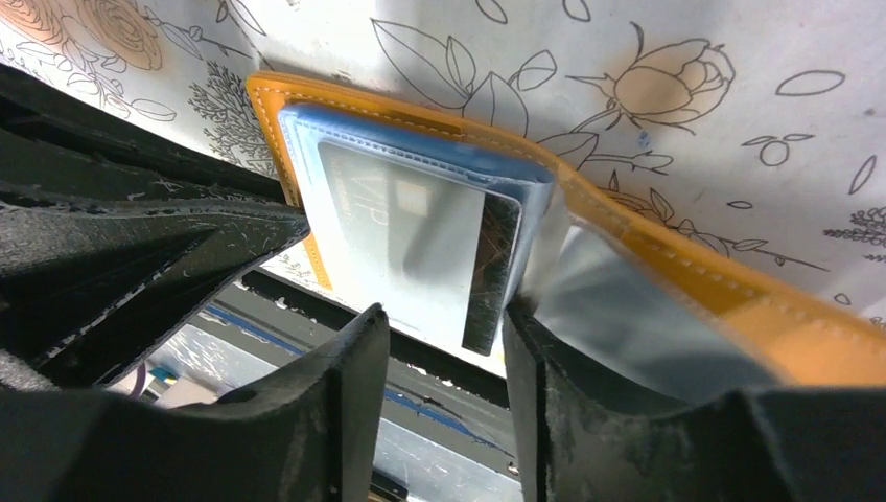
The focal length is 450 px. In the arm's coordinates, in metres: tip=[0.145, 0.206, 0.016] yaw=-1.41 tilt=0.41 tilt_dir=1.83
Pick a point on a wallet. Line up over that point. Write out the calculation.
Wallet: pixel (819, 347)
Spot straight below the gripper: (450, 301)
Gap right in the image: about 0.091 m
Gap up in the image: about 0.035 m, ignoring height (the point only appears below the landing spot because of the viewpoint)
Image right, in the arm's axes = (cos(yaw), sin(yaw)) = (cos(-1.41), sin(-1.41)) = (0.160, -0.987)
Image up, in the arm's axes = (-sin(yaw), cos(yaw)) = (0.987, 0.160)
Move = gap right * image right + gap up * image up = 0.091 * (0.160, -0.987) + 0.035 * (0.987, 0.160) = (0.049, -0.084) m
Goal = tip + move = (0.145, 0.206) + (0.049, -0.084) = (0.194, 0.122) m
Length of the move = sqrt(0.049^2 + (-0.084)^2) = 0.097 m
Lined up before the move (within 0.02 m)? 0.097 >= 0.02, so no
